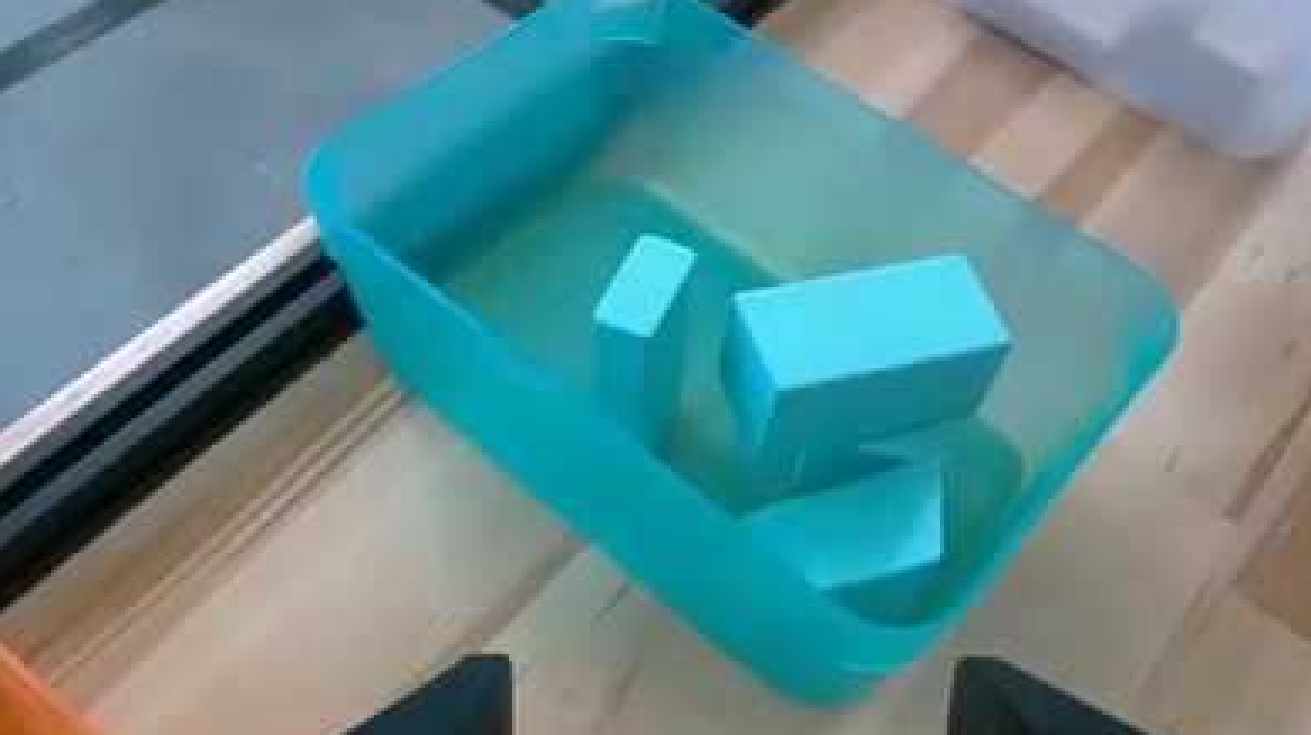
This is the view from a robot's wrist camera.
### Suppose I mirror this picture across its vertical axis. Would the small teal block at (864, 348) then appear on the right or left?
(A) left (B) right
A

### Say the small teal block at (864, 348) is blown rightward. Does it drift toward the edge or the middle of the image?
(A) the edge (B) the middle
A

